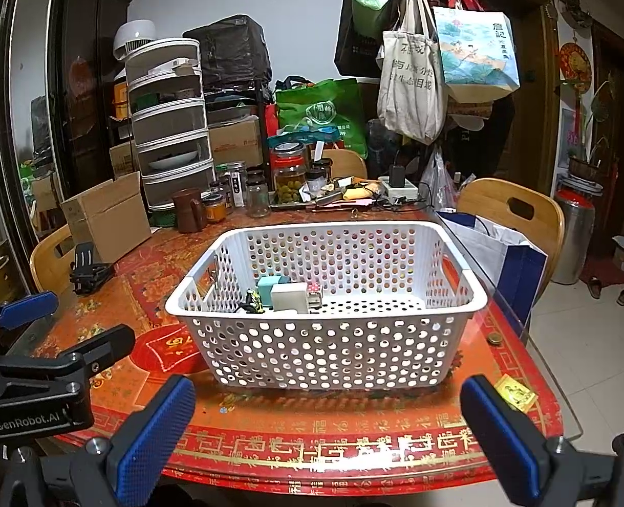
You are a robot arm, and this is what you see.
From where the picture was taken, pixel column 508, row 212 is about 78 centimeters away.
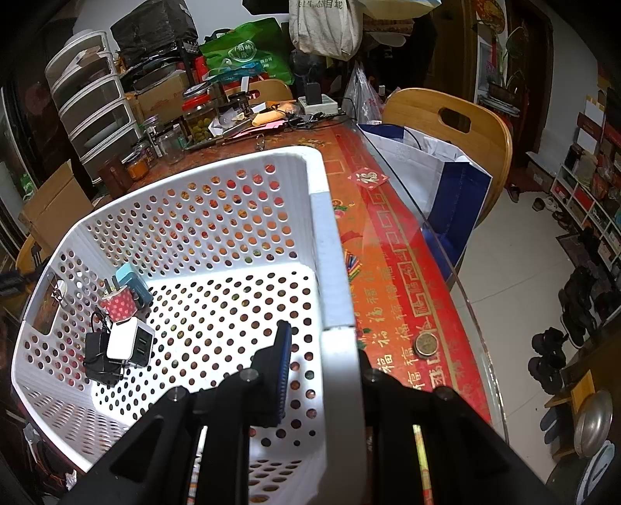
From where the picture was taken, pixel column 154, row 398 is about 17 centimeters away.
